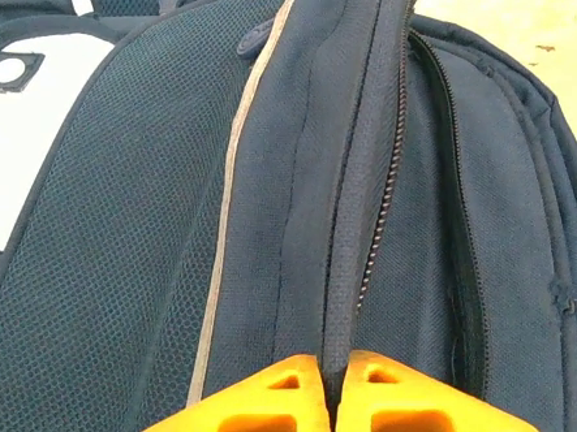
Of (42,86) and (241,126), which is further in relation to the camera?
(42,86)

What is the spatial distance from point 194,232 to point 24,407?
67 millimetres

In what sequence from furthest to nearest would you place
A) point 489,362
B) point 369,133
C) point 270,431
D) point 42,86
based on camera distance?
point 42,86, point 489,362, point 369,133, point 270,431

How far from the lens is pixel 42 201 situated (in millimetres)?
175

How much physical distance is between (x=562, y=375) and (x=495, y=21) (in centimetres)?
24.6

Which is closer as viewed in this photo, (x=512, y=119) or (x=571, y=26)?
(x=512, y=119)

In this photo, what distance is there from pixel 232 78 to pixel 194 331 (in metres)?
0.09

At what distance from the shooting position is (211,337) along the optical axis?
13.6 centimetres

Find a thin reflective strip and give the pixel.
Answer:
(235, 135)

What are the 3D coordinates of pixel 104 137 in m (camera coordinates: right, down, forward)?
(-0.065, -0.028, 0.184)

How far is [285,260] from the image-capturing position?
0.13 meters

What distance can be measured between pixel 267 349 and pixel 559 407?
92mm

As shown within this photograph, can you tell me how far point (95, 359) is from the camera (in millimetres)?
152

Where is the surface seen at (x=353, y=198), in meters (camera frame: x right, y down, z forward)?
(0.012, -0.003, 0.096)

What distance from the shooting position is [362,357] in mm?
88

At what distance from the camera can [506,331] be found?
0.503 ft

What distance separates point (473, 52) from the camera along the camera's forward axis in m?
0.20

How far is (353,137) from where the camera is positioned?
103 mm

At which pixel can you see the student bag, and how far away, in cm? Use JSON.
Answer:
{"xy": [137, 234], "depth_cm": 16.6}
